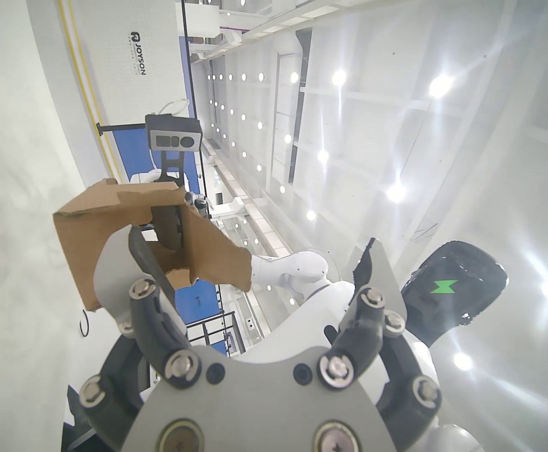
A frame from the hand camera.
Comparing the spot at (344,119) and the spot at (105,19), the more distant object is the spot at (344,119).
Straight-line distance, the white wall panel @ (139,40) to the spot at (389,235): 16.0 ft.
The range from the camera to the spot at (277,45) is 16.4 ft.
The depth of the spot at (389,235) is 13.3 ft.
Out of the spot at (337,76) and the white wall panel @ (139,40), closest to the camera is the white wall panel @ (139,40).
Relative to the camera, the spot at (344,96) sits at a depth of 13.2 ft.
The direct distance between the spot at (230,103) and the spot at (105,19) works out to 19.9 ft.
